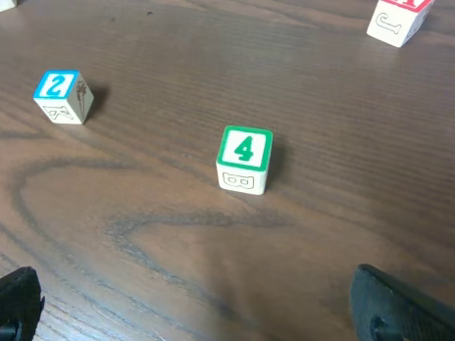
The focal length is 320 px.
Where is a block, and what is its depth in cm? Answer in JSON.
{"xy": [244, 155], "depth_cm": 18.7}
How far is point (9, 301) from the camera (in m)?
0.082
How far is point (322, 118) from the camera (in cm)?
22.7
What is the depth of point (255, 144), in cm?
18.9
